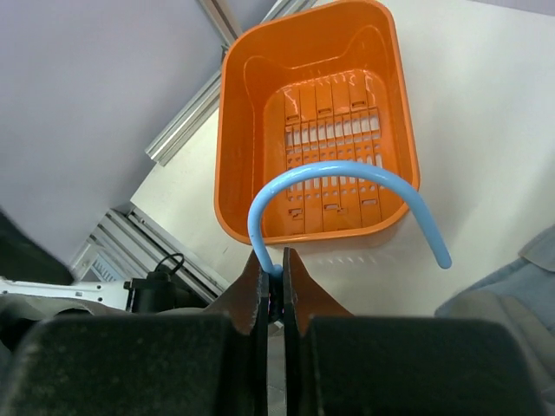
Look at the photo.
- What's the depth of the spot at pixel (427, 133) in this frame? Tell me briefly.
- Its depth is about 23 inches.
- Say how far the spot at pixel (61, 42) is from the spot at pixel (29, 208). Tell me briefly.
- Roughly 12 inches in a straight line.
- Tell me how far into the scene the spot at pixel (54, 35) sits, measured from the camera. Tell me briefly.
- Its depth is about 21 inches.
- I need to know which is nearer the camera, the spot at pixel (61, 42) or the spot at pixel (417, 18). Tell me briefly.
- It looks like the spot at pixel (61, 42) is nearer.
- What is the Euclidean distance between the spot at pixel (22, 48) and the spot at pixel (417, 18)? Tell me briefly.
- approx 27 inches
- Estimate the camera's range to the spot at pixel (147, 117). Tell me briefly.
- It's about 29 inches away.
- What's the z-distance of the spot at pixel (29, 208) from the camera? Tell me briefly.
- 25 inches from the camera.
- Estimate the distance between the camera and the spot at pixel (22, 48). Tell me briefly.
- Depth: 20 inches.
